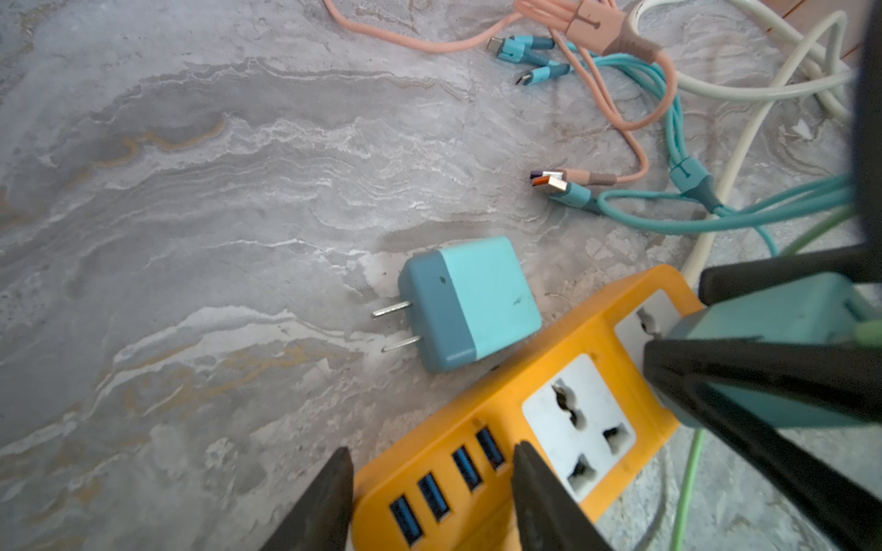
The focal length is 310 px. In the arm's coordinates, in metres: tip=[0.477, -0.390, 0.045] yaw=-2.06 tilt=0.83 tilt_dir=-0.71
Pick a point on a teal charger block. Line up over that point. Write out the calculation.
Teal charger block: pixel (473, 311)
Spot straight below the gripper: (433, 456)
Gap right in the image ~ 0.014 m
Gap up in the image ~ 0.042 m
Image right, in the arm's axes = (cos(yaw), sin(yaw)) = (cos(-2.06), sin(-2.06)) = (-0.470, -0.883)
Image up, in the arm's axes = (-sin(yaw), cos(yaw)) = (0.883, -0.470)
Move = gap right * image right + gap up * image up = 0.014 * (-0.470, -0.883) + 0.042 * (0.883, -0.470) = (0.031, -0.032) m
New position = tip + move = (0.477, -0.390) + (0.031, -0.032) = (0.508, -0.422) m
Distance to move = sqrt(0.031**2 + (-0.032)**2) = 0.045 m
Lined up already (within 0.02 m)? 0.045 >= 0.02, so no
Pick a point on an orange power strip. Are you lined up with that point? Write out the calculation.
Orange power strip: pixel (433, 490)
Spot straight below the gripper: (433, 456)
Gap right in the image ~ -0.001 m
Gap up in the image ~ -0.006 m
Image right, in the arm's axes = (cos(yaw), sin(yaw)) = (cos(-2.06), sin(-2.06)) = (-0.470, -0.883)
Image up, in the arm's axes = (-sin(yaw), cos(yaw)) = (0.883, -0.470)
Move = gap right * image right + gap up * image up = -0.001 * (-0.470, -0.883) + (-0.006) * (0.883, -0.470) = (-0.005, 0.004) m
New position = tip + move = (0.477, -0.390) + (-0.005, 0.004) = (0.472, -0.386) m
Distance to move = sqrt((-0.005)**2 + 0.004**2) = 0.006 m
Lined up (within 0.02 m)? 0.006 < 0.02, so yes
